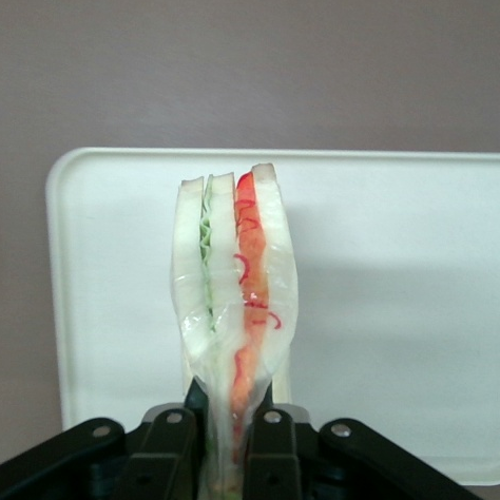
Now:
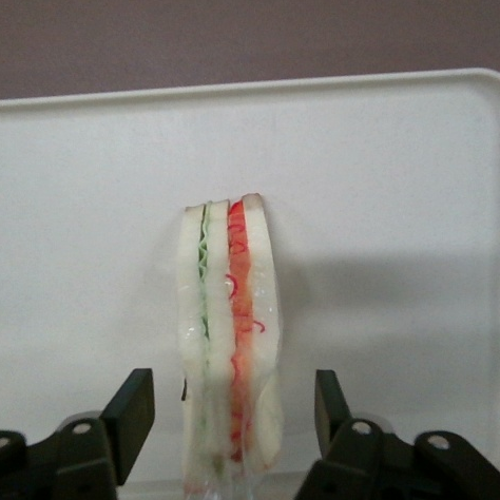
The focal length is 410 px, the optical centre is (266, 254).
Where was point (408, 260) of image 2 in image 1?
[457, 296]
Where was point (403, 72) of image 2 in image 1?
[469, 152]
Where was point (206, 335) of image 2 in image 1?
moved
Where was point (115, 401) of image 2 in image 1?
on the gripper
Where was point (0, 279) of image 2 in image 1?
[140, 283]
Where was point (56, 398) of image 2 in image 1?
[171, 378]
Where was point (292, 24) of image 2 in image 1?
[388, 109]
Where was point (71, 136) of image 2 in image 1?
[208, 179]
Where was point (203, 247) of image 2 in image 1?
moved
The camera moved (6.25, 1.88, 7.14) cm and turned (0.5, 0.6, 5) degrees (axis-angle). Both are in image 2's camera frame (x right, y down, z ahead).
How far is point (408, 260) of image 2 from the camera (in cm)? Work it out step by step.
In image 1: (457, 296)
Lens distortion: small
With the camera's turn undone = (457, 296) rotated by (-0.5, -0.6, -5) degrees = (455, 283)
Parallax in x = 455 - 408 = 47 px
Pixels from centre = 455 - 266 = 189 px
Depth = (focal length · move right - pixels from centre · move ahead) / parallax = (410 · 6.25 - 189 · 7.14) / 47 = (2562.5 - 1349.46) / 47 = 1213.04 / 47 = 25.8 cm
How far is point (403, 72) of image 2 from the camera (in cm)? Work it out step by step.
In image 1: (469, 152)
Lens distortion: small
With the camera's turn undone = (469, 152) rotated by (-0.5, -0.6, -5) degrees = (454, 139)
Parallax in y = 139 - 72 = 67 px
Pixels from centre = 139 - 254 = -115 px
Depth = (focal length · move down - pixels from centre · move ahead) / parallax = (410 · 1.88 - (-115) · 7.14) / 67 = (770.8 - (-821.1)) / 67 = 1591.9 / 67 = 23.8 cm
